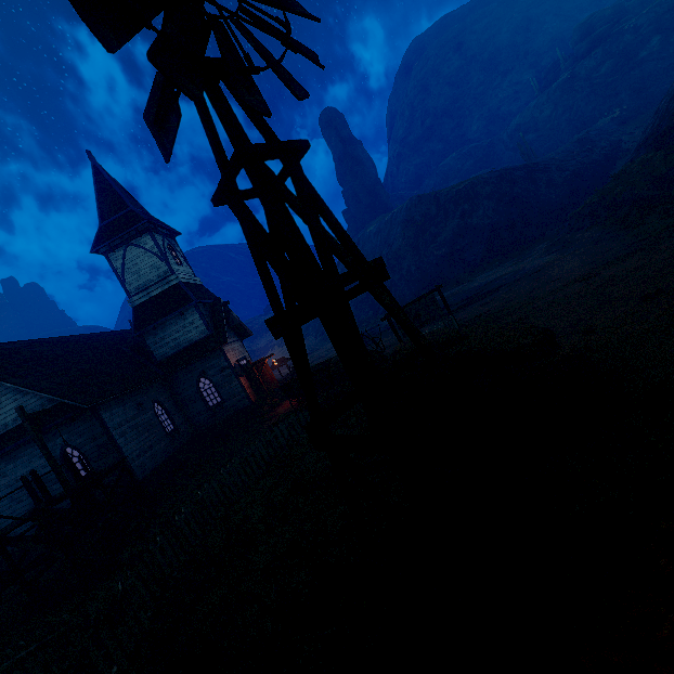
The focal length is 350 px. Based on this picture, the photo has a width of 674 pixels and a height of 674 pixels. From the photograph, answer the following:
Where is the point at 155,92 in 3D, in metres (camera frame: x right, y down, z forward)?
(-2.50, -3.38, 4.78)

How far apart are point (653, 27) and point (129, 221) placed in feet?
227

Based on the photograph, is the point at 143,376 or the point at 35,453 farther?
the point at 143,376

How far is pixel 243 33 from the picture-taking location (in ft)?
11.4

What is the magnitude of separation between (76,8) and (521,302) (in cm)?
1587

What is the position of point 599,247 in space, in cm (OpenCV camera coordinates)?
(1333, -453, 1738)

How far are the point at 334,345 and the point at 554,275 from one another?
17171 millimetres

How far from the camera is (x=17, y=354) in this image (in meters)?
17.4

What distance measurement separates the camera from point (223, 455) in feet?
52.9

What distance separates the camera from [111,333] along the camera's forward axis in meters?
26.3

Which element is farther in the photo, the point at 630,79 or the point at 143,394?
the point at 630,79

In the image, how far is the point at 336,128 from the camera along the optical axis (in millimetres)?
75131

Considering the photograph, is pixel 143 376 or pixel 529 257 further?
pixel 529 257

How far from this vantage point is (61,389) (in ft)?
49.4

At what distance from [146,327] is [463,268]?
1234 inches

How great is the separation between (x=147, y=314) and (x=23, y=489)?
10061 mm

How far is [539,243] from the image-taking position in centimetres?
3241

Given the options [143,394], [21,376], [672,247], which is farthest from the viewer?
[143,394]

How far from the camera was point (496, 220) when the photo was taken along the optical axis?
37078 mm

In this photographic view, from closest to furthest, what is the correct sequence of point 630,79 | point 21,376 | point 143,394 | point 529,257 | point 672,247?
1. point 672,247
2. point 21,376
3. point 143,394
4. point 529,257
5. point 630,79

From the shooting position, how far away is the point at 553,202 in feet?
115

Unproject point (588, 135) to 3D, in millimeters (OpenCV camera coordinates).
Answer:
(32669, -26041, 44320)

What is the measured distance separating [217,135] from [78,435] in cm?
1659
